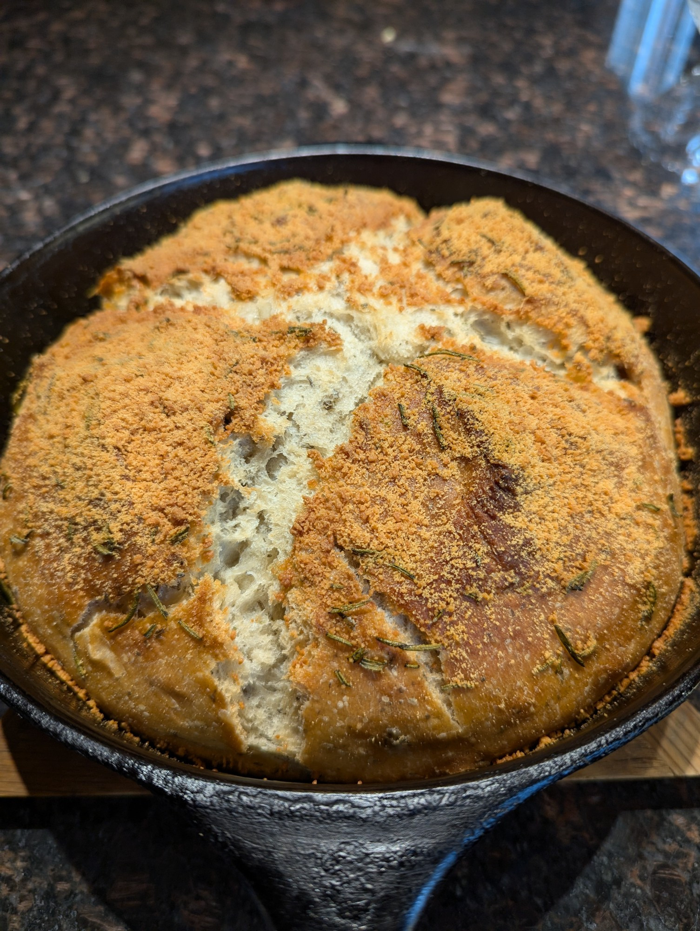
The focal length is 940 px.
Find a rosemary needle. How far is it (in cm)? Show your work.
Position in the image: (410, 645)
Edge pixels: (376, 638), (441, 648)
Span in the image = sqrt((441 - 376)^2 + (648 - 638)^2) = 66 px
True span: about 2.0 cm
Depth = focal length * true span / span in the image = 940 * 2.0 / 66 = 28.5 cm
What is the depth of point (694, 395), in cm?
36.0
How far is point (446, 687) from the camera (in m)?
0.29
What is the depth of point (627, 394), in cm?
34.8
